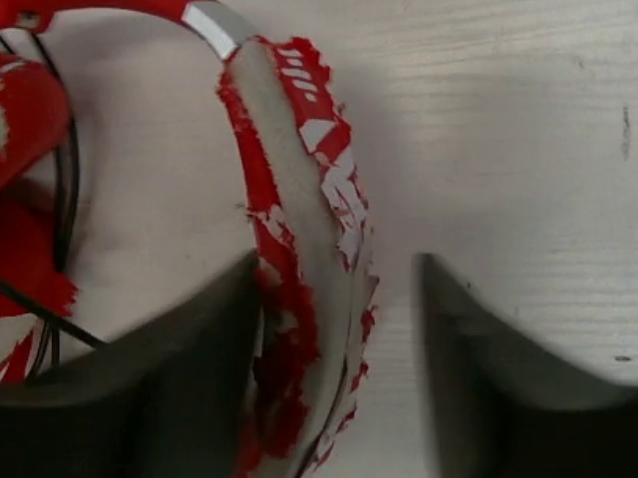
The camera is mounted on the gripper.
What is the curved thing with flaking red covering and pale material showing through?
It is the padded headband of a pair of headphones.

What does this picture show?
A worn pair of red headphones with a flaking headband lies on a pale surface, with dark blurry gripper fingers at the bottom.

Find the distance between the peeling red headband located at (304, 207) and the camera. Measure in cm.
about 13.2 cm

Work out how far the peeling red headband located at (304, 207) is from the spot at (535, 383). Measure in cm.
about 7.0 cm

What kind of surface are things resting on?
A pale, wood-grained surface

